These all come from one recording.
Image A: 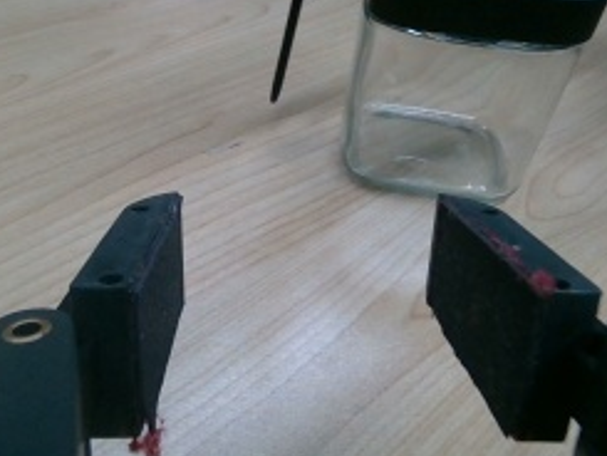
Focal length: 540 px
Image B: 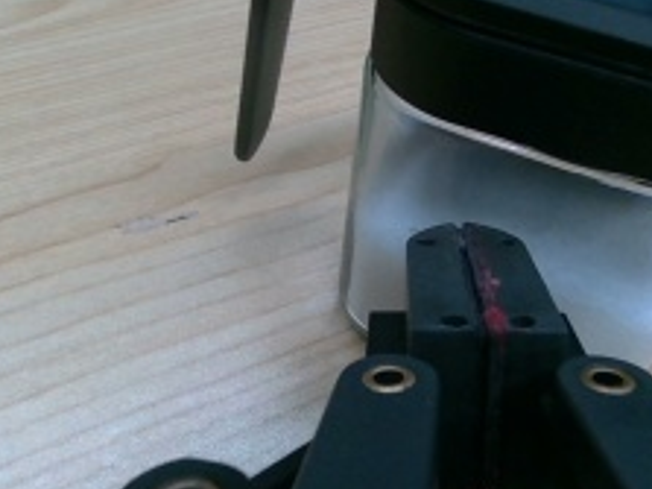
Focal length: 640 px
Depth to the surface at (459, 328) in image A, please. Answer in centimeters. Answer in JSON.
{"value_cm": 9.4}
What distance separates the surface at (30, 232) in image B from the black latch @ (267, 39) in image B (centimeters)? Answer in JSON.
{"value_cm": 7.8}
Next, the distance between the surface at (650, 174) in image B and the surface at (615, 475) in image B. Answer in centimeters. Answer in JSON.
{"value_cm": 4.7}
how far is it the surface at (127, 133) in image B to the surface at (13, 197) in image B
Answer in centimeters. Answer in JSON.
{"value_cm": 3.5}
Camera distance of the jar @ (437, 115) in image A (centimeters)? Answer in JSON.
{"value_cm": 19.3}
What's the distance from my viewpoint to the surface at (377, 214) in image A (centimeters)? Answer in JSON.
{"value_cm": 20.8}
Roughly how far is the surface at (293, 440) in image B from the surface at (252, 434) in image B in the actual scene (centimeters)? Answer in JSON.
{"value_cm": 0.8}
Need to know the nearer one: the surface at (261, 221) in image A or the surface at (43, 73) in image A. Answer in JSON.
{"value": "surface at (261, 221) in image A"}
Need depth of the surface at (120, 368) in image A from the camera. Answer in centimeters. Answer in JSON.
{"value_cm": 7.3}
